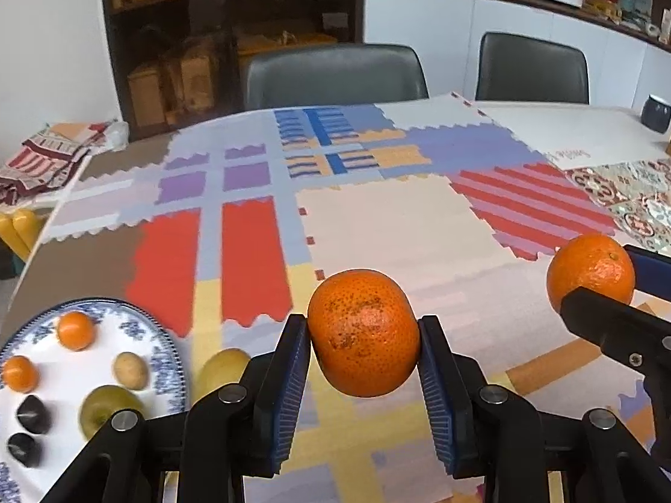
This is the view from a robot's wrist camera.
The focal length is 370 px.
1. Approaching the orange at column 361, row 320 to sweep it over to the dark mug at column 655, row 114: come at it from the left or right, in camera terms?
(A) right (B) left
B
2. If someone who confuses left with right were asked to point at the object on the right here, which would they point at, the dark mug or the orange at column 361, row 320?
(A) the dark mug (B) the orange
B
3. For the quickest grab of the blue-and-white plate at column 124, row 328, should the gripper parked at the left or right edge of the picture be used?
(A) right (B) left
B
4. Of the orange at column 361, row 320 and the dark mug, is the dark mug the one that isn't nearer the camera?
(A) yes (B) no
A
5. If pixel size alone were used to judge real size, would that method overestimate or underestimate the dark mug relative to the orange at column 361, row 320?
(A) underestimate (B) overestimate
A
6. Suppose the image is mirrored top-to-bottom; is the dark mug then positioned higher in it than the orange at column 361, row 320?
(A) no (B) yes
A
